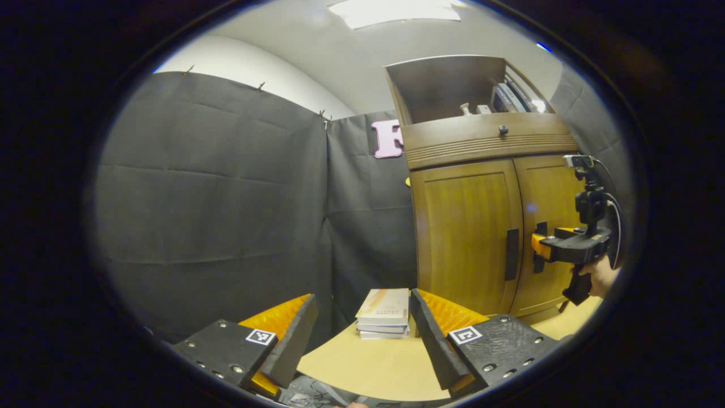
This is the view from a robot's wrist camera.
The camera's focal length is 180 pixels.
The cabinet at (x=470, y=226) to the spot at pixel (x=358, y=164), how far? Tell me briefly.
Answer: 95 centimeters or so.
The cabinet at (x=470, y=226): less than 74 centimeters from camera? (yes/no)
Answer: yes
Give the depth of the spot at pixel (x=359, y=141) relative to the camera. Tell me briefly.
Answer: Roughly 126 centimeters from the viewpoint.
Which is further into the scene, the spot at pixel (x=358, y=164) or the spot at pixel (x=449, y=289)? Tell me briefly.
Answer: The spot at pixel (x=358, y=164) sits farther back.
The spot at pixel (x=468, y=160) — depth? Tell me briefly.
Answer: About 41 centimeters from the camera.
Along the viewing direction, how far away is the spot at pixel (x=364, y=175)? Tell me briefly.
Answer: Its depth is about 119 centimeters.
